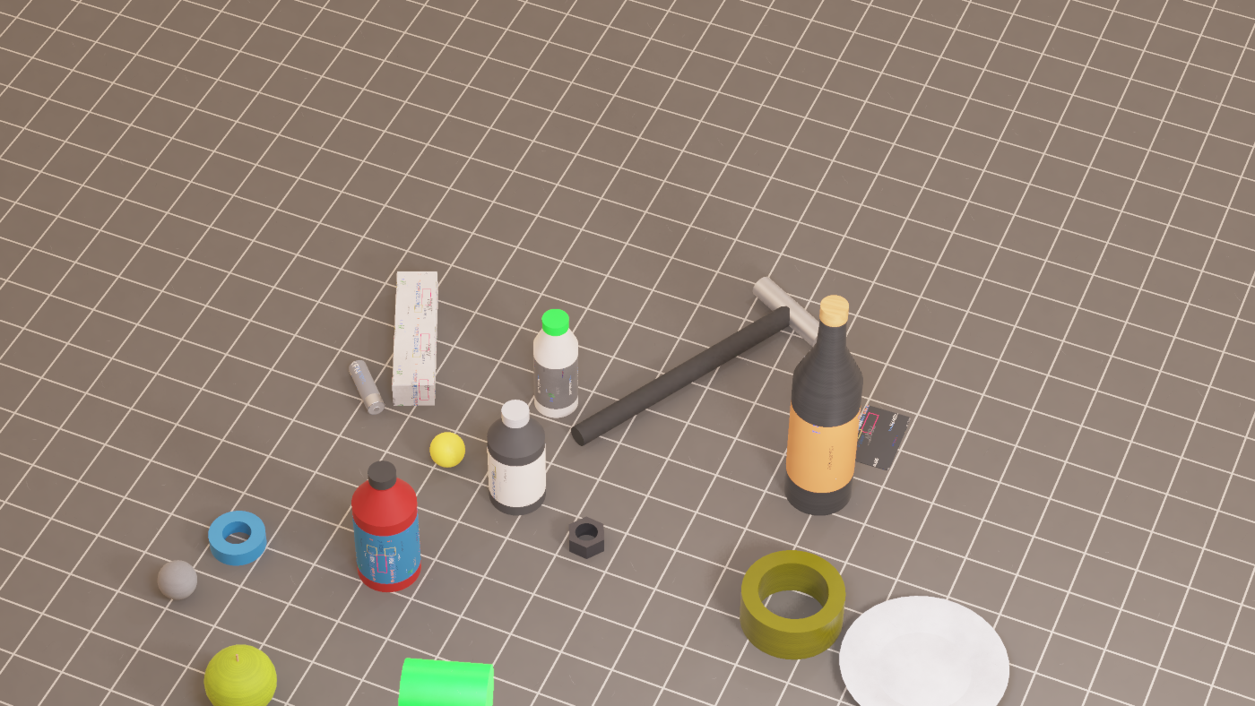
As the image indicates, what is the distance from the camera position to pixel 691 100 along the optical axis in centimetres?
375.9

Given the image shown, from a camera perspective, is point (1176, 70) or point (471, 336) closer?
point (471, 336)

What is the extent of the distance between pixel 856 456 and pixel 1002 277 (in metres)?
0.343

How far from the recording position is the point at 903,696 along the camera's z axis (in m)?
3.130

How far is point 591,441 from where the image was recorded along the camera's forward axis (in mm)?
3371

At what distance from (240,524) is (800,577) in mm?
619

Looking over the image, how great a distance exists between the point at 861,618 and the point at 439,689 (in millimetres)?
753

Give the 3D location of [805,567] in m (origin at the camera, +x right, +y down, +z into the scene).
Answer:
(0.192, 0.232, 3.195)

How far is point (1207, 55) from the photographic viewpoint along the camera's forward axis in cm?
382.8

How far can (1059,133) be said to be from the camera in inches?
146.66

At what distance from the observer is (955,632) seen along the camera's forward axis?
318.3cm

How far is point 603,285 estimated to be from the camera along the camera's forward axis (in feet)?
11.607

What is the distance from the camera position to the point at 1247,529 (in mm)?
3295

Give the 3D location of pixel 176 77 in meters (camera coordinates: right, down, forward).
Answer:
(-0.576, -0.352, 3.778)

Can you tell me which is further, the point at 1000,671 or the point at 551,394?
the point at 551,394

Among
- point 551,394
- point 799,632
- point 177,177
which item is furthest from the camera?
point 177,177

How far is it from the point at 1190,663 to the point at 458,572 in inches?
31.32
